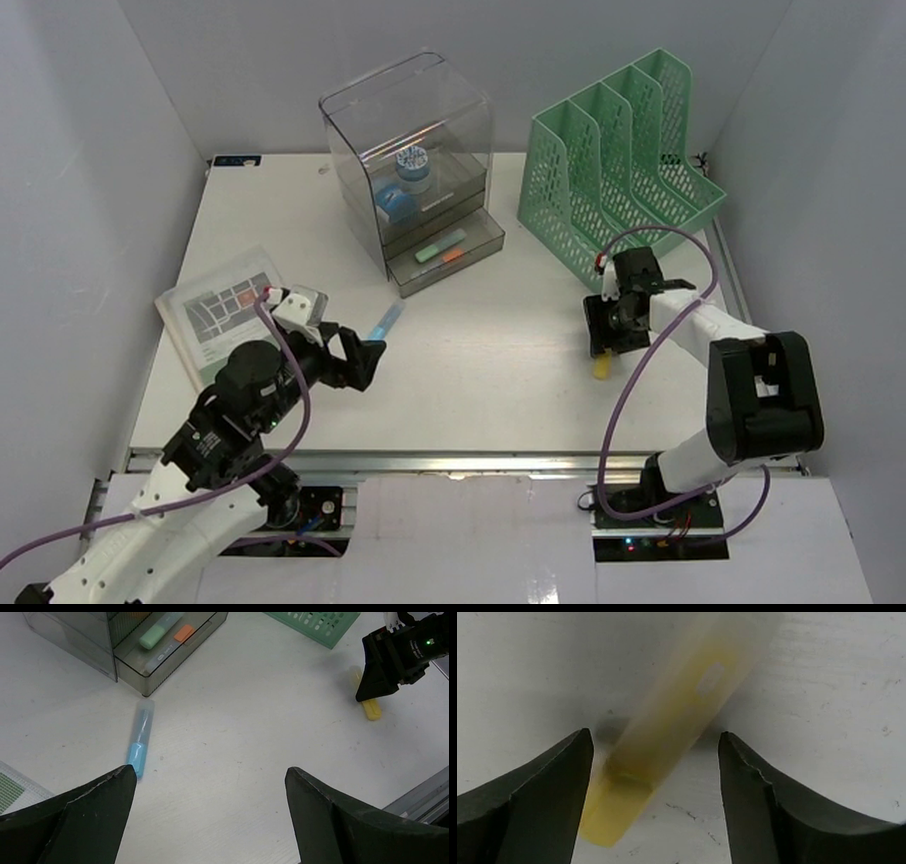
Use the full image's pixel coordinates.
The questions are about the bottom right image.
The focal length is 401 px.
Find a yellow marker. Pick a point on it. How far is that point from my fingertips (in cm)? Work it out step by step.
Where the fingertips would meet: at (654, 741), depth ~ 14.9 cm
Yellow marker: at (687, 701), depth ~ 13.0 cm
Ahead = object depth - fingertip depth = 13.0 - 14.9 = -1.9 cm
Right of the fingertips ~ 1.1 cm
Down from the fingertips ~ -1.5 cm
Straight-line distance = sqrt(ahead**2 + right**2 + down**2) = sqrt((-1.9)**2 + 1.1**2 + (-1.5)**2) = 2.7 cm
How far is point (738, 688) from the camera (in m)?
0.140
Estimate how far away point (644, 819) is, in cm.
17.7
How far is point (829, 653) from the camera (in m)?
0.132
